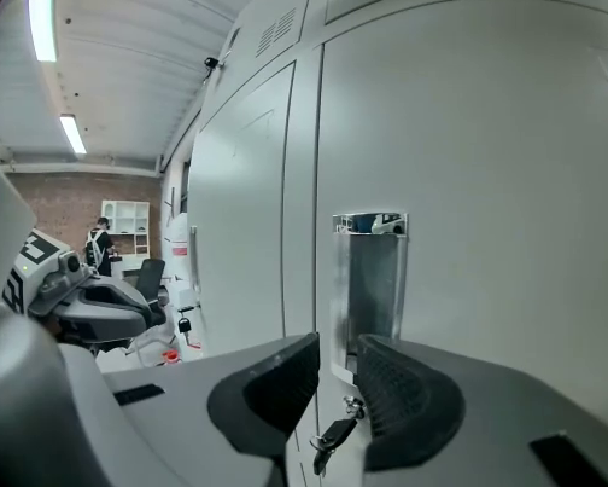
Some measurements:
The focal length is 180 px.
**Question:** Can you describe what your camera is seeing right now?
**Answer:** My gripper's two dark, textured fingers are in front of a large pale grey cabinet with a shiny metal recessed handle and some keys hanging below it. To the left, the room opens up to a brick wall, where a person stands near a white shelf unit and a dark office chair. Long bright lights hang from the white ceiling.

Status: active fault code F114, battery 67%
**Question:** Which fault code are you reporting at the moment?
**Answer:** Fault code F114.

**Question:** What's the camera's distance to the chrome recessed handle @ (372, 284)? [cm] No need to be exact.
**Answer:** 9 cm

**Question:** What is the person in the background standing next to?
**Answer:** The person is standing next to a white shelf unit.

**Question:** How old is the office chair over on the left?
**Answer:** I can't tell its age.

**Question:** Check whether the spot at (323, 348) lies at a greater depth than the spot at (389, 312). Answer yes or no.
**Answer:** yes

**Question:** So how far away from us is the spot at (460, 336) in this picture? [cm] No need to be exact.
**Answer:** 6 cm

